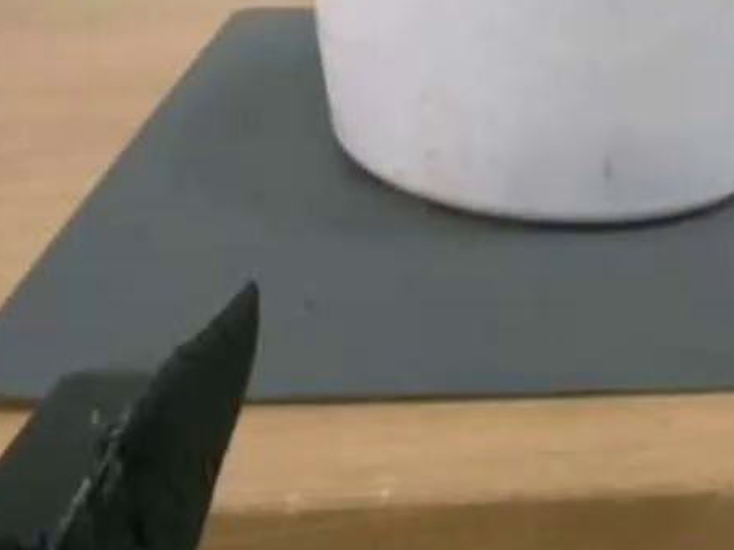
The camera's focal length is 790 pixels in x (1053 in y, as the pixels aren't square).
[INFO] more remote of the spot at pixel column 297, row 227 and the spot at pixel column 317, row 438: the spot at pixel column 297, row 227
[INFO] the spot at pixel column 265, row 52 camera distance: 46.8 cm
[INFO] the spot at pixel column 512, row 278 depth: 25.2 cm
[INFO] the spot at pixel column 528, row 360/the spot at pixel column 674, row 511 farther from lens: the spot at pixel column 528, row 360
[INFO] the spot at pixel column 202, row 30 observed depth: 52.4 cm
